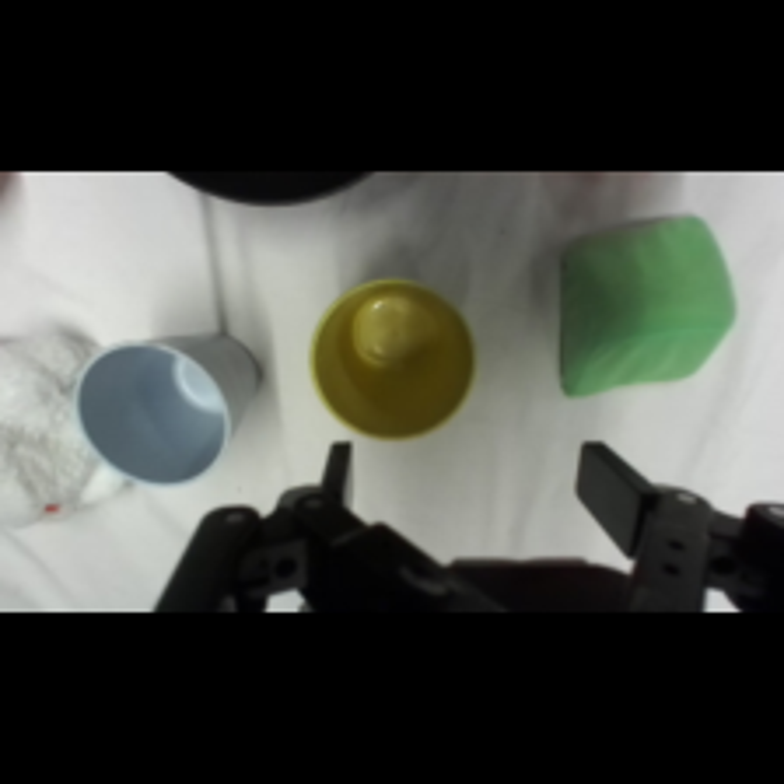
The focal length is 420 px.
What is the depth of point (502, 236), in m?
0.254
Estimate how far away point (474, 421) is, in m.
0.293
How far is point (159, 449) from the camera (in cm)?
25.1
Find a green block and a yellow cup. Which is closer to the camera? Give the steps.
Green block: at (645, 302), depth ~ 22.4 cm
Yellow cup: at (393, 362), depth ~ 27.7 cm
Compare the depths: 22.4 < 27.7
Closer: green block
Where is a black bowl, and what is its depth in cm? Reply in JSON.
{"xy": [271, 190], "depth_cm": 20.4}
